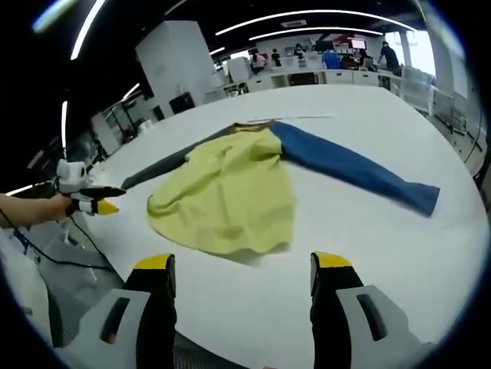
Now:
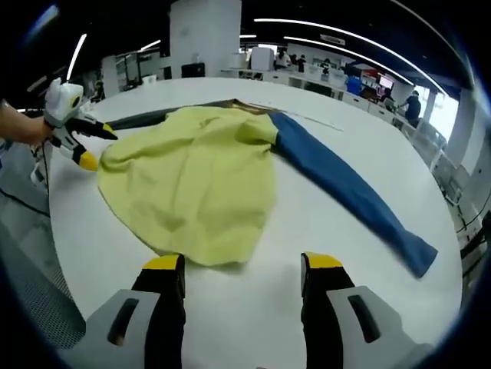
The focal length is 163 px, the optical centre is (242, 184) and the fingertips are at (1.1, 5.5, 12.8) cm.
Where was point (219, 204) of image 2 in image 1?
[258, 212]
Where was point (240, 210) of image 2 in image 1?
[273, 211]
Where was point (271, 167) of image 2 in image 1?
[285, 172]
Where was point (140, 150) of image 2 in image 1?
[181, 192]
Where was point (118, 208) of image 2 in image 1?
[182, 239]
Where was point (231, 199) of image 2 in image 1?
[265, 206]
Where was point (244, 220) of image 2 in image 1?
[279, 217]
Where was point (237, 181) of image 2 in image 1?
[264, 191]
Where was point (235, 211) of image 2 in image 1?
[269, 213]
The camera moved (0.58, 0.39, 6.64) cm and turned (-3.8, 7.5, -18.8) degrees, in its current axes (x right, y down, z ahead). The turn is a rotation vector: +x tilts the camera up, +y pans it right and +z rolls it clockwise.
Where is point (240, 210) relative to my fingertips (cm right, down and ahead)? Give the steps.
Match in image 1: (273, 211)
Lens distortion: small
With the camera's turn undone = (273, 211) rotated by (3.8, -7.5, 18.8) degrees = (243, 205)
Shift in y = 205 − 210 = -5 px, too small to triangulate
Estimated depth ≈ 15.6 cm
Right of the camera = (x − centre x) × depth / focal length = (240 − 242) × 15.6 / 163 = -0.2 cm
Down from the camera = (y − centre y) × depth / focal length = (210 − 184) × 15.6 / 163 = 2.5 cm
From the fingertips = (right, down, depth) − fingertips = (-0.2, 2.5, 15.6) − (1.1, 5.5, 12.8) = (-1.3, -3.0, 2.8) cm
Would closing now pinch that exact spot? no
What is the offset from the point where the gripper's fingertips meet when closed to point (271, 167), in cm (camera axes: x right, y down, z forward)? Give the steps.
Match in image 1: (285, 172)
Lens distortion: small
With the camera's turn undone = (285, 172) rotated by (3.8, -7.5, 18.8) degrees = (267, 173)
Shift in y = 173 − 167 = 6 px, too small to triangulate
Estimated depth ≈ 21.3 cm
Right of the camera ≈ 3.8 cm
Down from the camera ≈ -2.4 cm
From the fingertips = (right, down, depth) − fingertips = (3.8, -2.4, 21.3) − (1.1, 5.5, 12.8) = (2.7, -7.9, 8.5) cm
Would closing now pinch that exact spot? no
